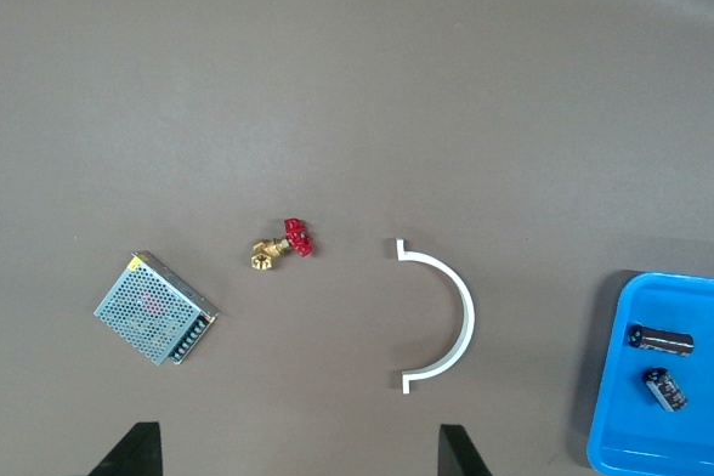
The hand-frame displacement from the fingertips to the red-handled brass valve is 2.9cm to the left, 6.6cm up and 40.8cm forward.
